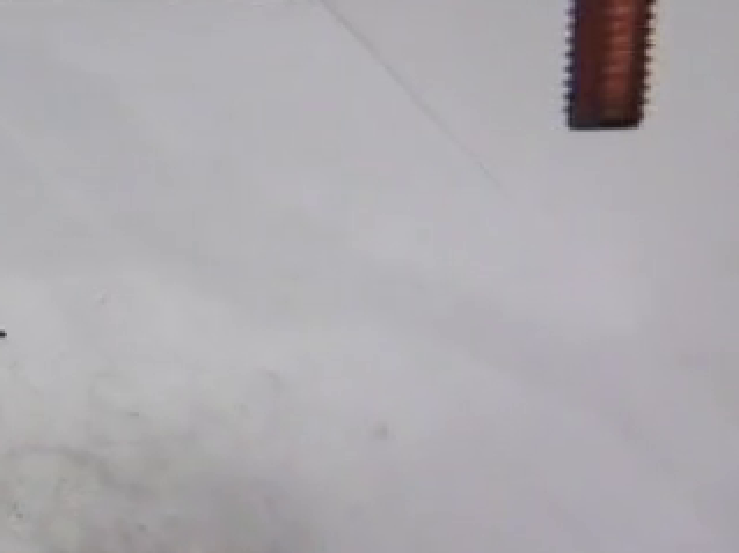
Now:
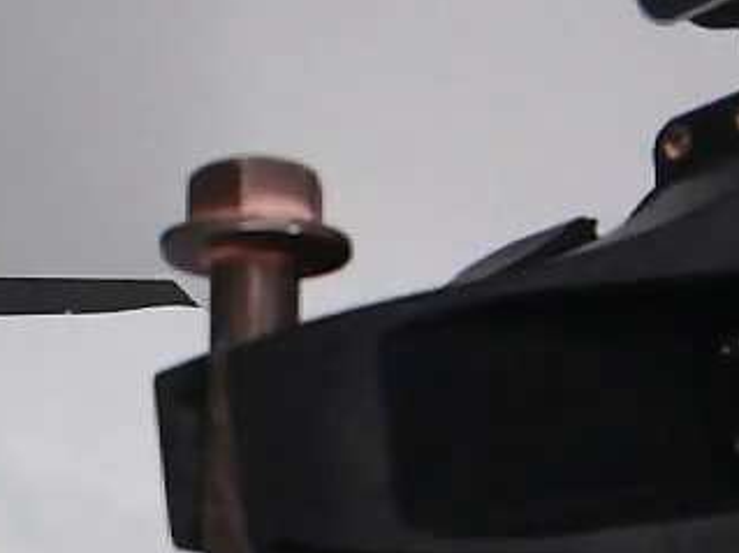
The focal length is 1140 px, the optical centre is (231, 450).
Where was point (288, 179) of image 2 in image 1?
moved
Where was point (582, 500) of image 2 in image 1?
moved
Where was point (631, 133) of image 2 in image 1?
out of view
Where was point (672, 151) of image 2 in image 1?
moved
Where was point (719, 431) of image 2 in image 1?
out of view
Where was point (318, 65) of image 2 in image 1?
out of view
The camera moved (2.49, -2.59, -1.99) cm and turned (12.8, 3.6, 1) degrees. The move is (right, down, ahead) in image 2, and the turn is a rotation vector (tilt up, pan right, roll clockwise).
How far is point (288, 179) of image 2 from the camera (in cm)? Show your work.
In image 1: it moved, so can't triangulate
Depth ≈ 11.8 cm
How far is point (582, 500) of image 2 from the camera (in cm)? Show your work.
In image 1: it moved, so can't triangulate
Depth ≈ 12.2 cm
